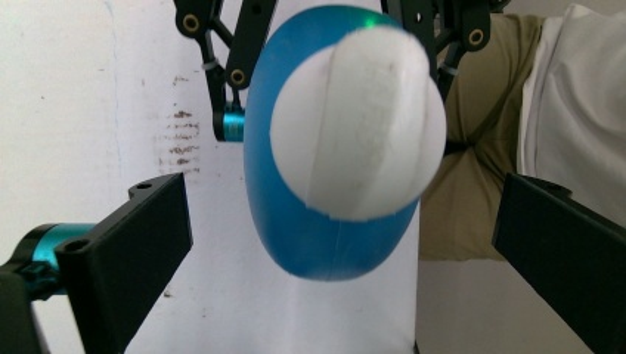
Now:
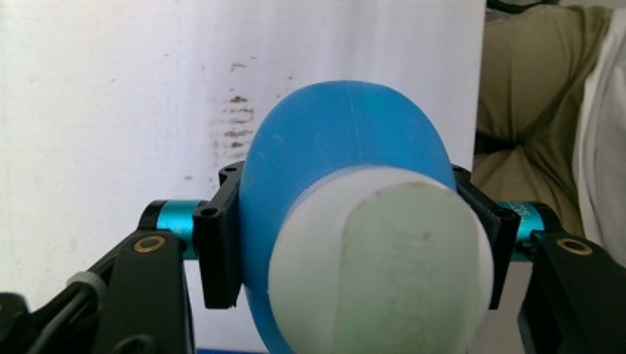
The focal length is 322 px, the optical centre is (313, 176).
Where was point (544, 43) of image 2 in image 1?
[485, 50]
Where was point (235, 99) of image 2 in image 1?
[179, 114]
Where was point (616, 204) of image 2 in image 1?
hidden
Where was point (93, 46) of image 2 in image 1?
[17, 61]
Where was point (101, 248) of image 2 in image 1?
hidden
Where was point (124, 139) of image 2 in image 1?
[59, 160]
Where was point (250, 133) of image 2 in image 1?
[196, 149]
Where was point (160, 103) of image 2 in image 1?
[97, 121]
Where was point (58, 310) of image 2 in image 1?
on the gripper
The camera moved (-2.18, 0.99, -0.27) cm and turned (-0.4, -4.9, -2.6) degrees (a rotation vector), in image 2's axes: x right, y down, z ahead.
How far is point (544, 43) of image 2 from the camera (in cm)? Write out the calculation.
Same point in image 1: (485, 50)
Lens distortion: small
Without the rotation = (485, 50) rotated by (0.4, 4.9, 2.6) degrees = (529, 50)
Parallax in x = 529 - 544 = -15 px
Pixels from centre = 529 - 313 = 216 px
Depth = (focal length * move right - pixels from centre * move ahead) / parallax = (322 * (-2.18) - 216 * (-0.27)) / (-15) = (-701.96 - (-58.32)) / (-15) = -643.64 / (-15) = 42.9 cm
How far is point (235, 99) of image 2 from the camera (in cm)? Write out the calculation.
Same point in image 1: (179, 114)
Lens distortion: small
Without the rotation = (179, 114) rotated by (0.4, 4.9, 2.6) degrees = (213, 108)
Parallax in x = 213 - 235 = -22 px
Pixels from centre = 213 - 313 = -100 px
Depth = (focal length * move right - pixels from centre * move ahead) / parallax = (322 * (-2.18) - (-100) * (-0.27)) / (-22) = (-701.96 - 27) / (-22) = -728.96 / (-22) = 33.1 cm
